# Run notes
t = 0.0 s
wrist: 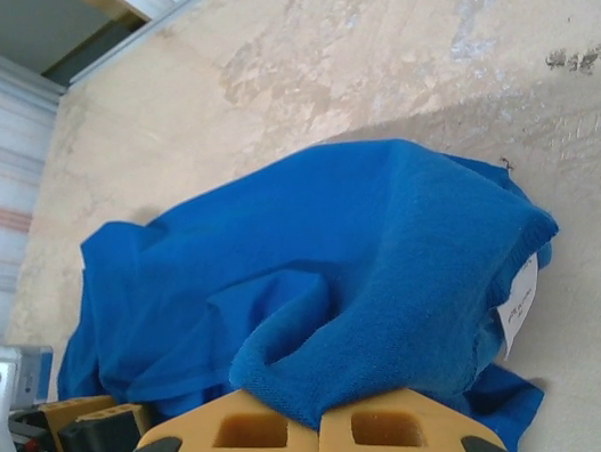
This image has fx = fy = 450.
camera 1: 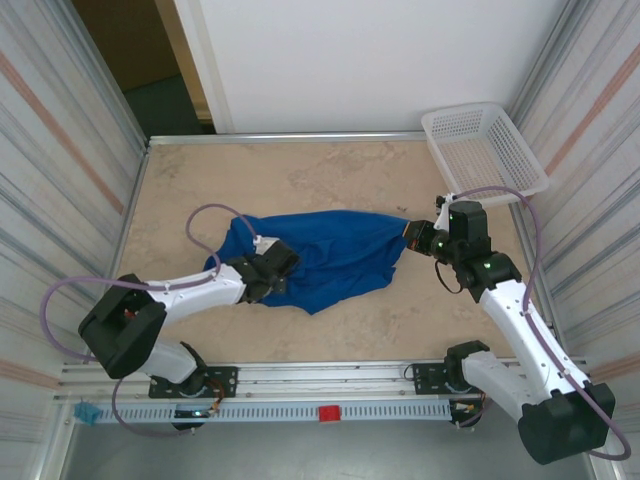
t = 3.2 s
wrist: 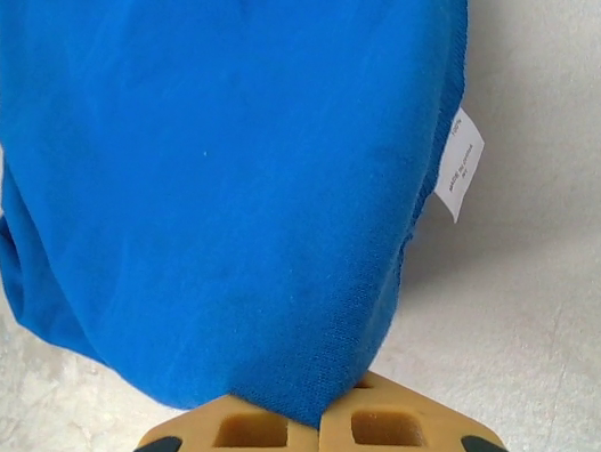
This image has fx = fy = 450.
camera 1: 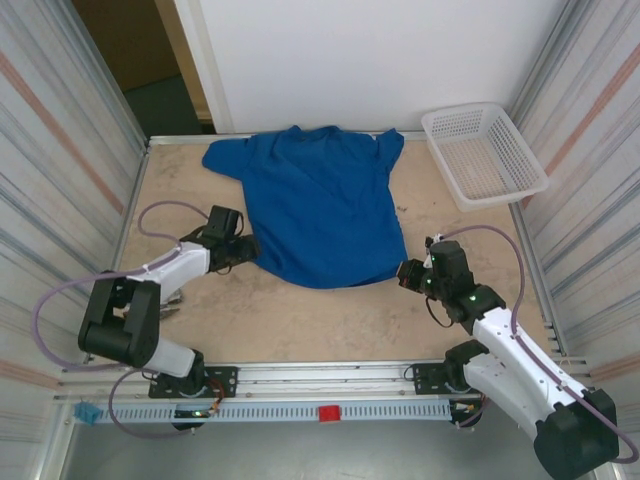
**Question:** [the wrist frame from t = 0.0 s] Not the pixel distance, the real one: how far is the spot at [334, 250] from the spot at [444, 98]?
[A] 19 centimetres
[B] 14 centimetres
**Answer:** B

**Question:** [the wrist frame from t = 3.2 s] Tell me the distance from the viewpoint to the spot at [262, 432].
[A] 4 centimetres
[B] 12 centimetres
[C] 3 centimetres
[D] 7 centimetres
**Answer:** D

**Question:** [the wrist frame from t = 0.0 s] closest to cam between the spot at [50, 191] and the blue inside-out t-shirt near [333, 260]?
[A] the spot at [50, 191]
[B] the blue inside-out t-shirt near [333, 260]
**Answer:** B

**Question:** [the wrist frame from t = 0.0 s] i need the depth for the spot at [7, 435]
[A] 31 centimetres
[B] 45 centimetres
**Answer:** A

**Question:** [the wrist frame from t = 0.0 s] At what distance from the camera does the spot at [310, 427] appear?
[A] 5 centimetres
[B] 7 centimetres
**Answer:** B

